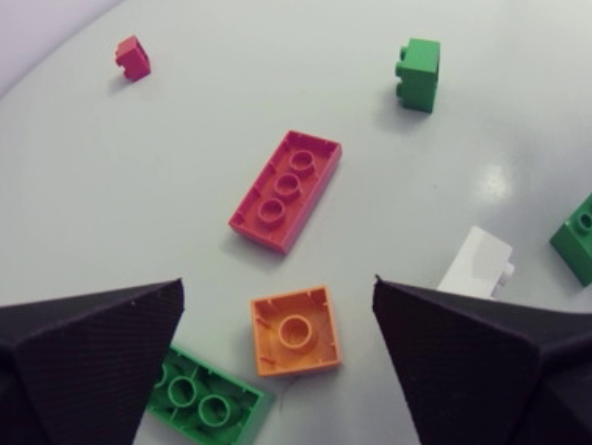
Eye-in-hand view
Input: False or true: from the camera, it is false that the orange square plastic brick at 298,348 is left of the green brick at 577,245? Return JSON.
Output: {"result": "false"}
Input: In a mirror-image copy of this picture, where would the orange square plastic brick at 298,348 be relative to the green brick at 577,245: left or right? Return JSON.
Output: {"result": "right"}
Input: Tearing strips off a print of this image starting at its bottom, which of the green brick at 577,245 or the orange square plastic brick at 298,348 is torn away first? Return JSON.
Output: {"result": "the orange square plastic brick"}
